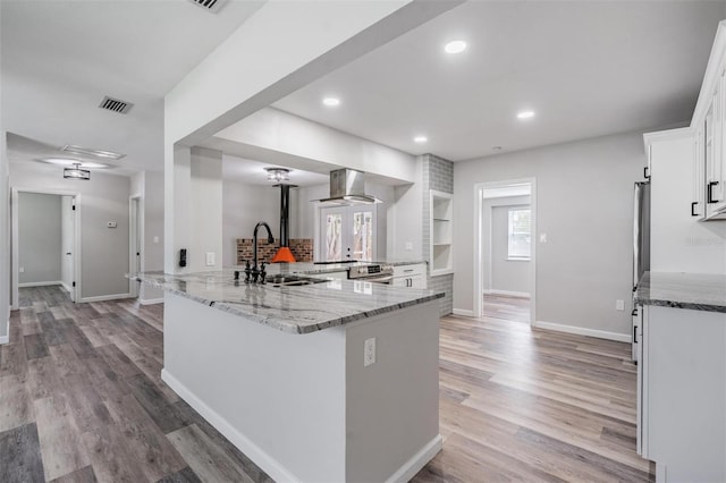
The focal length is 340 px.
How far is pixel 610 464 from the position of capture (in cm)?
187

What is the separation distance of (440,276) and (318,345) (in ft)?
13.4

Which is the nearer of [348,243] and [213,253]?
[213,253]

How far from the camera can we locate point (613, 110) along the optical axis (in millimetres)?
3381

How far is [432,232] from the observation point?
5.27 m

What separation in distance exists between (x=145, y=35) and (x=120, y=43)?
0.22 m

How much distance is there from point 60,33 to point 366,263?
133 inches

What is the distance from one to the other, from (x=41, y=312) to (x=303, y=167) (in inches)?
208

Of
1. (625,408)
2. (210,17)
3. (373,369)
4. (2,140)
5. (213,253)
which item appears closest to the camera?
(373,369)

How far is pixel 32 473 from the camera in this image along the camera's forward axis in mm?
1809

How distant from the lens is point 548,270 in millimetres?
4695

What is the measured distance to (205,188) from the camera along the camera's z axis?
3121mm

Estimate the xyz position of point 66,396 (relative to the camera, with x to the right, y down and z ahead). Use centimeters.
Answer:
(-233, 121, 269)

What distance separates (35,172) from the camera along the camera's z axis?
5906 millimetres

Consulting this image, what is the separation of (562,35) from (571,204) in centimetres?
292

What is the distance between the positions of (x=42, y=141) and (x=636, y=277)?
22.7 feet

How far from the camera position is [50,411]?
2459 mm

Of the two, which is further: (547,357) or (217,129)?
(547,357)

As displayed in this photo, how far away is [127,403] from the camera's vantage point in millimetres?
2572

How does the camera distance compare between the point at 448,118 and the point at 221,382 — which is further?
the point at 448,118

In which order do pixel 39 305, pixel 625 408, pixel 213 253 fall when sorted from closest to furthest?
pixel 625 408
pixel 213 253
pixel 39 305

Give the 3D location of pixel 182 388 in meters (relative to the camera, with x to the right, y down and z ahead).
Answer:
(-1.39, 1.13, 2.64)

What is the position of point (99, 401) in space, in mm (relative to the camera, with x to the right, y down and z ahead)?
(-1994, 1213, 2596)
